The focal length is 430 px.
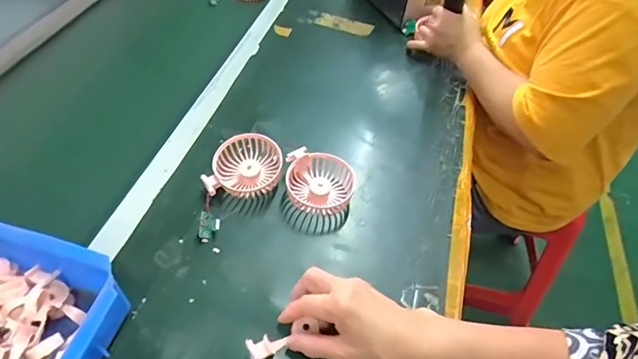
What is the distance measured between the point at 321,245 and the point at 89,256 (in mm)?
256

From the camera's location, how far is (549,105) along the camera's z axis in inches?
22.10

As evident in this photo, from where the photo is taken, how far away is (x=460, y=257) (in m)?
0.527

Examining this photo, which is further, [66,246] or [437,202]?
[437,202]

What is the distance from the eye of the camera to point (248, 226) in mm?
531

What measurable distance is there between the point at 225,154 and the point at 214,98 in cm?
13.2

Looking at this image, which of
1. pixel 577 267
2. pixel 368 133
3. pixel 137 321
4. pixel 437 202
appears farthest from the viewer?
pixel 577 267

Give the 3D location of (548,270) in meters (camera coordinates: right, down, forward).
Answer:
(0.542, 0.215, 1.005)

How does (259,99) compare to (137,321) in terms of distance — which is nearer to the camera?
(137,321)

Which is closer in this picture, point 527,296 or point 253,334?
point 253,334

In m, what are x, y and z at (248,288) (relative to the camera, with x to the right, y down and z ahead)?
(-0.080, 0.123, 0.480)

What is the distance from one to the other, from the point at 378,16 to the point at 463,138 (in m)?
0.349

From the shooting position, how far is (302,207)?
21.35 inches

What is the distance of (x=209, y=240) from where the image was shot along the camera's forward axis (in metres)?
0.514

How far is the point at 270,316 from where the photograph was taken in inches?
18.16

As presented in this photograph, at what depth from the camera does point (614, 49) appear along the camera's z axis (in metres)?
0.513

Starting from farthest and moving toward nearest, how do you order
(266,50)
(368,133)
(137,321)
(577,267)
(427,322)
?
(577,267), (368,133), (266,50), (137,321), (427,322)

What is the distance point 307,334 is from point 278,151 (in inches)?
9.69

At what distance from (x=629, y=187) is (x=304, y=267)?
1554 millimetres

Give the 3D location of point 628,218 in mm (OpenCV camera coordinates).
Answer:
(1140, 144, 1570)

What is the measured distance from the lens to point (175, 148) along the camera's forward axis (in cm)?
61.1

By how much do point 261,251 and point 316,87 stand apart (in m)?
0.496

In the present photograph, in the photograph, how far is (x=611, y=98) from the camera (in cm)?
55.0
